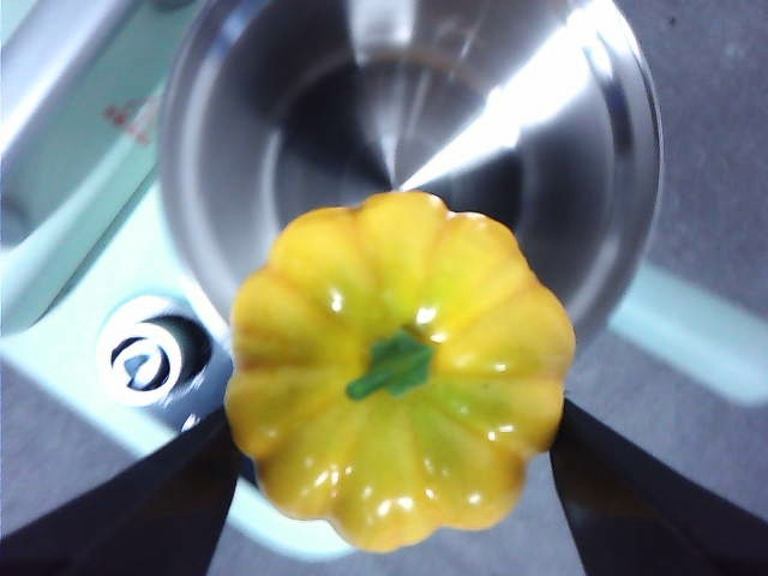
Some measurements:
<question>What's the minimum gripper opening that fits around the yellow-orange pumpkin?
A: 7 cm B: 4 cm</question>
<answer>A</answer>
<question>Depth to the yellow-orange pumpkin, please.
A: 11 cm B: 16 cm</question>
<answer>A</answer>
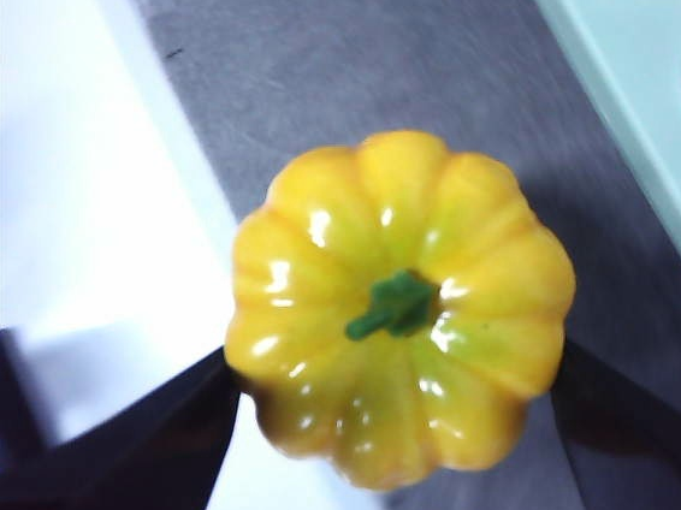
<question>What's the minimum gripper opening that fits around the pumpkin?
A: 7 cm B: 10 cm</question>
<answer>A</answer>
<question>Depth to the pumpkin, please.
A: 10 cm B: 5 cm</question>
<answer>A</answer>
